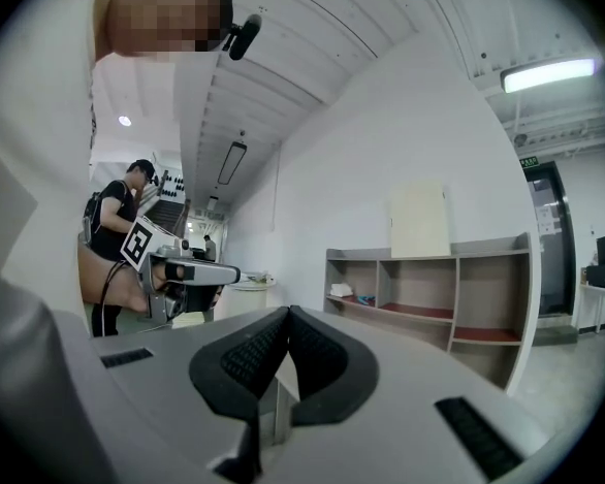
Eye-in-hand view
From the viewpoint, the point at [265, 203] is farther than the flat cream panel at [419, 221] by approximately 1.61 m.
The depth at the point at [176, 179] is 4.93 m.
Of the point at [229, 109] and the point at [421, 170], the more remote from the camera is the point at [229, 109].
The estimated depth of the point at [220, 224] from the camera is 4.92 m.
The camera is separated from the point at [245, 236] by 2.80 m.
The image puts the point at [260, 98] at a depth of 1.32 m.
